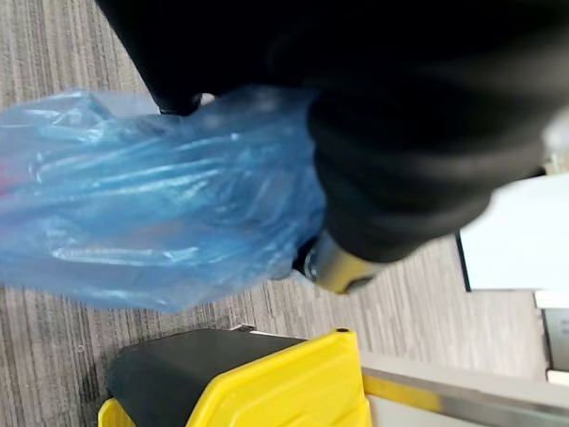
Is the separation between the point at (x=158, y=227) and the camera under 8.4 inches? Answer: Yes.
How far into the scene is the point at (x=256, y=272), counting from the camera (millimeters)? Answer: About 98 millimeters.
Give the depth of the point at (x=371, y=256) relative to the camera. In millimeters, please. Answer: About 74 millimeters.
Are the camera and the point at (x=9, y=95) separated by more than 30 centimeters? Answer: Yes.
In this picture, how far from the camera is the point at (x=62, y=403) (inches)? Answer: About 21 inches.
